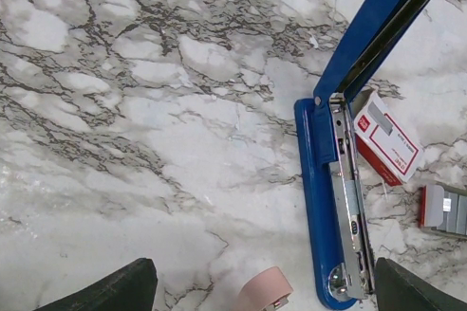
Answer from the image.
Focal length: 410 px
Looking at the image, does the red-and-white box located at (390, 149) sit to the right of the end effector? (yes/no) Yes.
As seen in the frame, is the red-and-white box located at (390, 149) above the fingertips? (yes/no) Yes.
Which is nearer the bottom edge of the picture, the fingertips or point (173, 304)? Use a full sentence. Point (173, 304) is nearer the bottom of the picture than the fingertips.
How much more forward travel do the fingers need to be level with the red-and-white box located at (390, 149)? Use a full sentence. Counting only the direction the gripper points, the red-and-white box located at (390, 149) is ahead of the jaw tips by 6.1 in.
